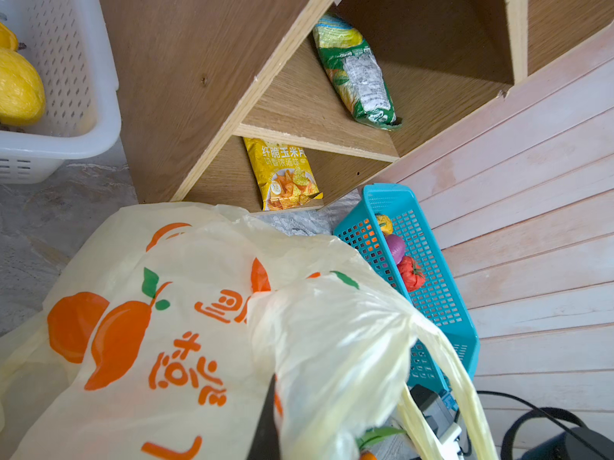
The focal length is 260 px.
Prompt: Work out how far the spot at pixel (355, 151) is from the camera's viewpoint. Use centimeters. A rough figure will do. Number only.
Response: 30

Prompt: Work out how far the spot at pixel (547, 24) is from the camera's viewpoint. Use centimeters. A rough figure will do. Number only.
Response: 30

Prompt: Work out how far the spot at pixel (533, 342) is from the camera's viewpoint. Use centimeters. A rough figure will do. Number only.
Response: 57

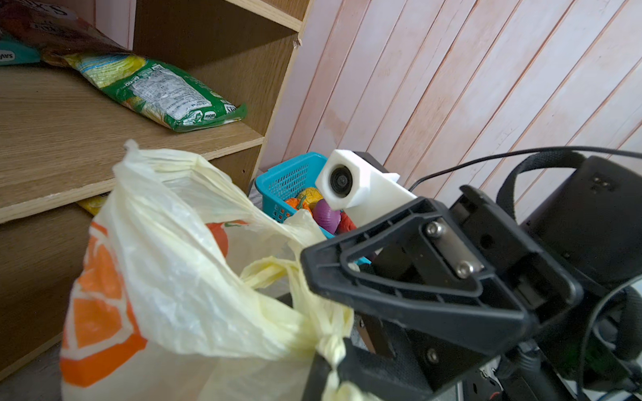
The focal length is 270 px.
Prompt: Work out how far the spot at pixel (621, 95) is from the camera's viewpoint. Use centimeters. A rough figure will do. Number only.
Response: 45

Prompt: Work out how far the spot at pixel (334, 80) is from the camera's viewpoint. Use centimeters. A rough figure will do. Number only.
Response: 63

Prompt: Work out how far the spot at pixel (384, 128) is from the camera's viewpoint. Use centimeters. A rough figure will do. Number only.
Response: 62

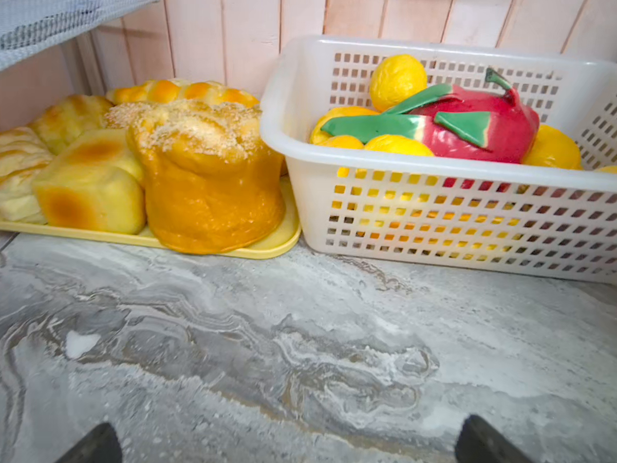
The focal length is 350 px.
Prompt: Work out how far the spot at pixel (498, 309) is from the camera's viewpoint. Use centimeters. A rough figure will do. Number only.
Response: 26

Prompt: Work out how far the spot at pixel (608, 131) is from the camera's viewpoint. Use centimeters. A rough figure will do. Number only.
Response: 37

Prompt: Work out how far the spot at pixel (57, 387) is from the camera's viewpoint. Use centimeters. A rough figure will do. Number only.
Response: 19

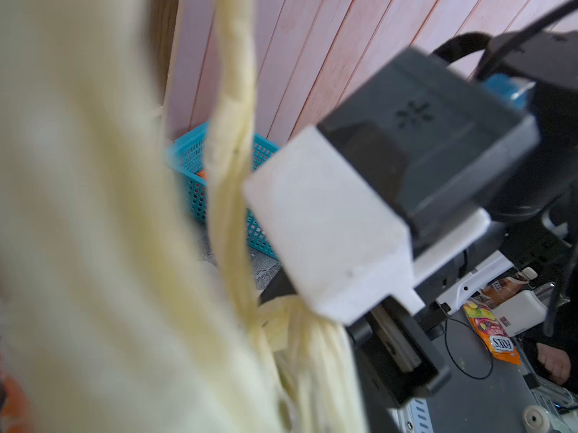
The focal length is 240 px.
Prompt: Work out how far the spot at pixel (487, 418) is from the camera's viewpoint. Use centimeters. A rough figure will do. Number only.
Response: 43

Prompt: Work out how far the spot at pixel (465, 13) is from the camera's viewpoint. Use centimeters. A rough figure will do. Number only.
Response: 45

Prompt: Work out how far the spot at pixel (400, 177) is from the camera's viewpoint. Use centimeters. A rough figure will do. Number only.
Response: 4

